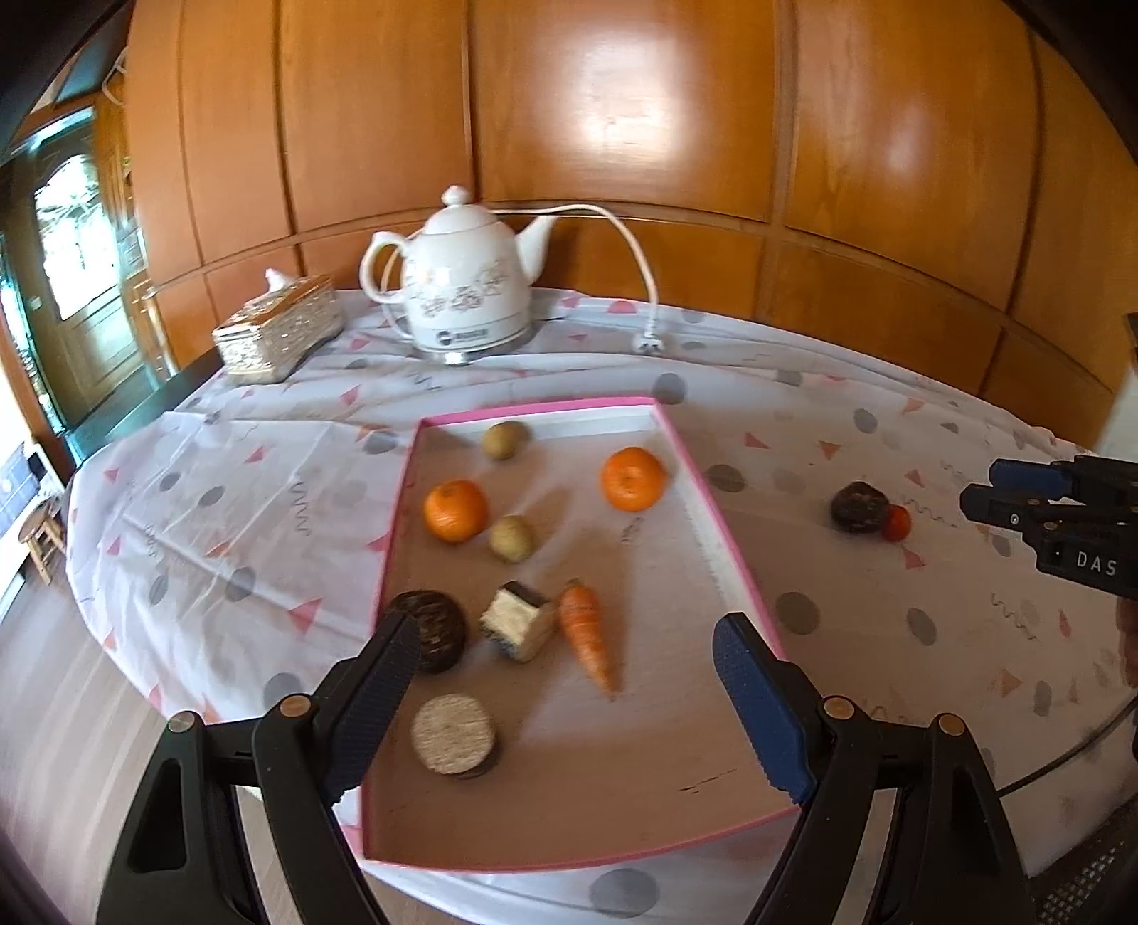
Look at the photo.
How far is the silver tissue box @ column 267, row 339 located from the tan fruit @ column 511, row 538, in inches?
Looks like 18.2 in.
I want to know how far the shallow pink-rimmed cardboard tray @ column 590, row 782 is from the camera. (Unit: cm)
16.4 cm.
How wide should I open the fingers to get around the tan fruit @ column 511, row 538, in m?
Just about 0.028 m.
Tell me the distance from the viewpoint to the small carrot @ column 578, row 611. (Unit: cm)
It's roughly 21.1 cm from the lens.
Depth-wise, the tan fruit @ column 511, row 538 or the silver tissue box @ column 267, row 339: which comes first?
The tan fruit.
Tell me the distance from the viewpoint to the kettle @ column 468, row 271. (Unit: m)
About 0.405 m from the camera.
